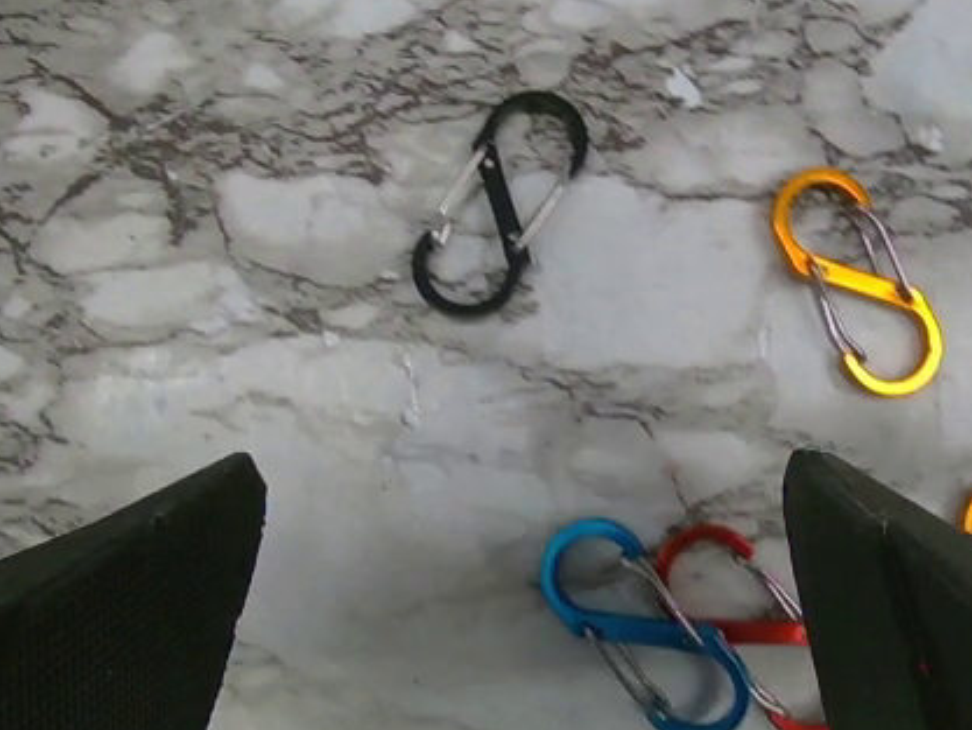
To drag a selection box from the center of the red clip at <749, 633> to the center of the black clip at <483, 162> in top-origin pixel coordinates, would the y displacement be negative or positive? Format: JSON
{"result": "negative"}

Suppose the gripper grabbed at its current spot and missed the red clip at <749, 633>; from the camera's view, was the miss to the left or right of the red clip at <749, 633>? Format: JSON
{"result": "left"}

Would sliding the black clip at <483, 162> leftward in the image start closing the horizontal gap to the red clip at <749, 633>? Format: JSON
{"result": "no"}

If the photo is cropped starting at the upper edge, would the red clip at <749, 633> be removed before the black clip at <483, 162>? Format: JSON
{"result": "no"}

